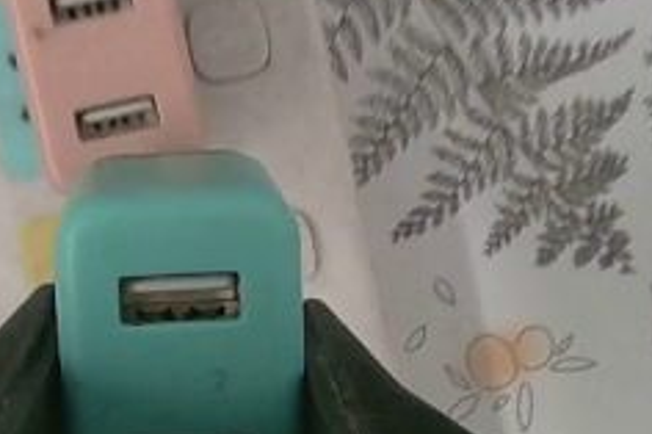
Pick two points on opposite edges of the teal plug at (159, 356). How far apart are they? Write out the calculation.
Actual size ≈ 2.5 cm
Edges: (61, 360), (301, 351)
Size in the image = sqrt((301 - 61)^2 + (360 - 351)^2) = 240 px
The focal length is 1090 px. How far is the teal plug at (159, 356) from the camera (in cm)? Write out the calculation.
Depth = focal length * actual size / size in the image = 1090 * 2.5 / 240 = 11.4 cm
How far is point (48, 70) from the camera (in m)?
0.164
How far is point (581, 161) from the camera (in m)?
0.241
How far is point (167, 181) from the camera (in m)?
0.122
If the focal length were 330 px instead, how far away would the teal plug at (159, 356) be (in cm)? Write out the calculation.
Depth = focal length * actual size / size in the image = 330 * 2.5 / 240 = 3.4 cm
